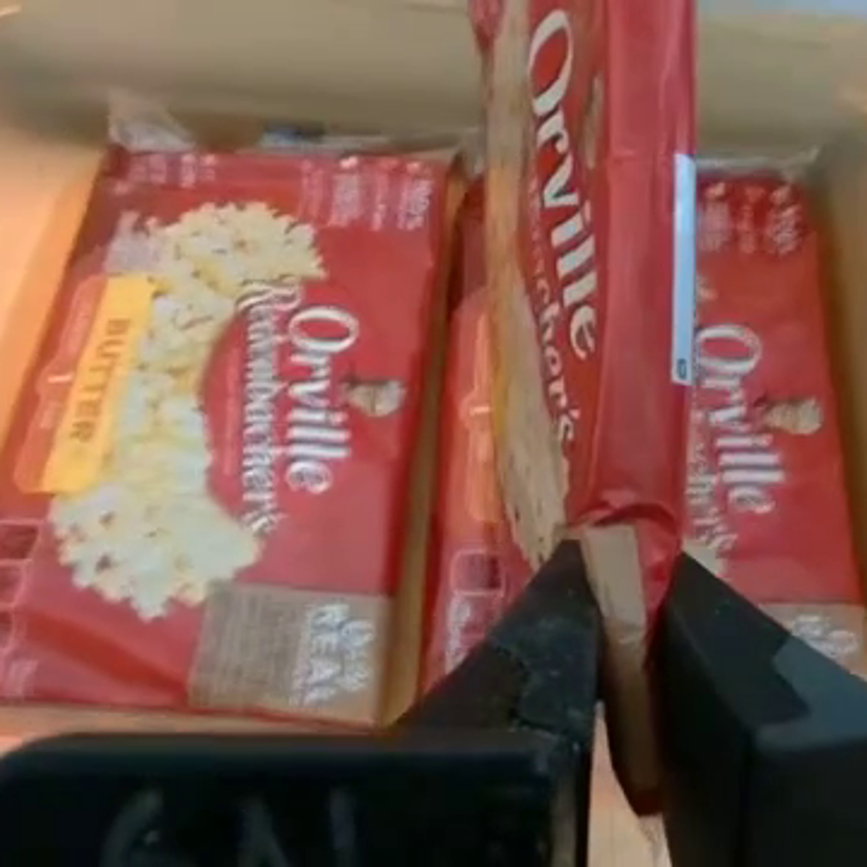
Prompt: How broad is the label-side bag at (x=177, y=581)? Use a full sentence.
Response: Width-wise, the label-side bag at (x=177, y=581) comes in at 9.3 cm.

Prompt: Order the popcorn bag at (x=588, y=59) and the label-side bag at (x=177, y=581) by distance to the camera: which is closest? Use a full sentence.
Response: Checking the popcorn bag at (x=588, y=59) against the label-side bag at (x=177, y=581), the one with less depth is the popcorn bag.

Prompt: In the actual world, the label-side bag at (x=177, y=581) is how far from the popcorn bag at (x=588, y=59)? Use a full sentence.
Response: The vector from the label-side bag at (x=177, y=581) to the popcorn bag at (x=588, y=59) has a length of 13.3 cm.

